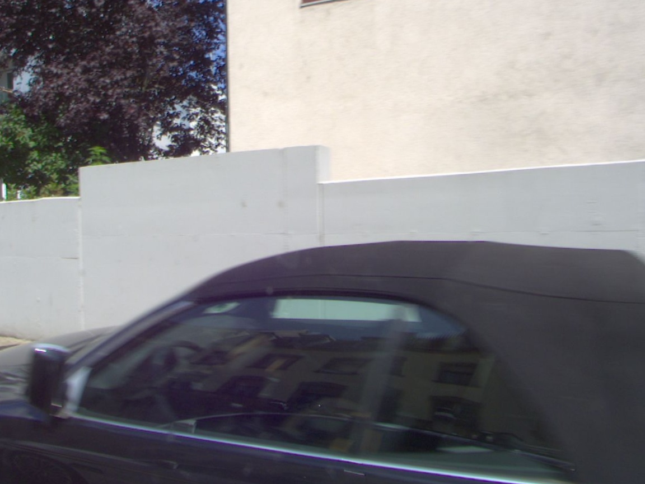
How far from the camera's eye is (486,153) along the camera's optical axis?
6400mm

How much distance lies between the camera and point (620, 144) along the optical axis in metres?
6.02

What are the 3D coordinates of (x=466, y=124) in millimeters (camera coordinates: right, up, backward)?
(1599, 1275, -6447)

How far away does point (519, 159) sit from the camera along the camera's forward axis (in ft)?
20.7

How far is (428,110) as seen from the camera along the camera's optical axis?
6.58 m

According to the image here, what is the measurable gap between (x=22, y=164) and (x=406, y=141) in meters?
6.23

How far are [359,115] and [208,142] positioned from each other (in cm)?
606

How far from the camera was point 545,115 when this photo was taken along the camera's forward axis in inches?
245

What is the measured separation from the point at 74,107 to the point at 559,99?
632 centimetres

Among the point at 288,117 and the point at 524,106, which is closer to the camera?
the point at 524,106

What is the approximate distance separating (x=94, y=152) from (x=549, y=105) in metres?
6.87

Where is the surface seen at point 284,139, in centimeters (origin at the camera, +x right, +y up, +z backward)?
(-50, 128, -711)

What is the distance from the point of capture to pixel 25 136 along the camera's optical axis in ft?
26.9

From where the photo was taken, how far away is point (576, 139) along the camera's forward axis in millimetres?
6131

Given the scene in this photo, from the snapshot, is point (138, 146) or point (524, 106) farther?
point (138, 146)

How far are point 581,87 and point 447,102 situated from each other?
4.32 ft

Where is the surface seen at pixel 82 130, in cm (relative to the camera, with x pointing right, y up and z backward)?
(-364, 163, -793)

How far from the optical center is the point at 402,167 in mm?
6675

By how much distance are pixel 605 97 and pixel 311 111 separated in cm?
315

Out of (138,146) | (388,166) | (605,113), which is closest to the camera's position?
(605,113)

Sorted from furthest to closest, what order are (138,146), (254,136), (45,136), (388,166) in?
(138,146) → (45,136) → (254,136) → (388,166)

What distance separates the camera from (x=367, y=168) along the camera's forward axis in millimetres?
6799

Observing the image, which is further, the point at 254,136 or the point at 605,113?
the point at 254,136
